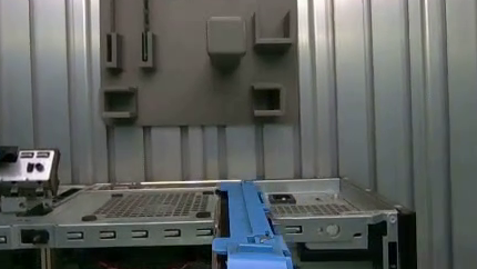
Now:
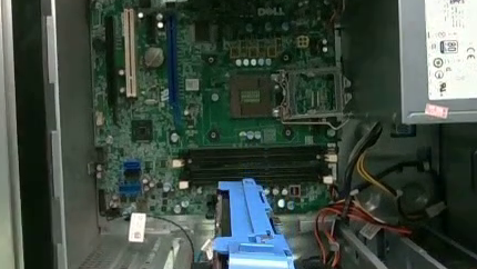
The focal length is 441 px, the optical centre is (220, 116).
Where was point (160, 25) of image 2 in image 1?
hidden
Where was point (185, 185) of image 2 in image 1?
out of view
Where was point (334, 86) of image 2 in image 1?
out of view
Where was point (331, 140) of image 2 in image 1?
out of view
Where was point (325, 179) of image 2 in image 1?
out of view
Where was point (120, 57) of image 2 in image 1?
out of view
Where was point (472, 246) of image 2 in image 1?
out of view
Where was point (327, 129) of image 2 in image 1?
out of view
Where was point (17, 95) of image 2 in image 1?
out of view
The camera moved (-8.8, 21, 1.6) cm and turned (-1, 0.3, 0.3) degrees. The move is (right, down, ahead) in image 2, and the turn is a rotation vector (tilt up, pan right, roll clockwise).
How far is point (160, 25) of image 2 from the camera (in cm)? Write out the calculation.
In image 1: hidden, so can't triangulate
Depth by eye ≈ 42.5 cm
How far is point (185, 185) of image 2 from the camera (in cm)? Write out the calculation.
In image 1: out of view, so can't triangulate
Depth by eye ≈ 42.1 cm
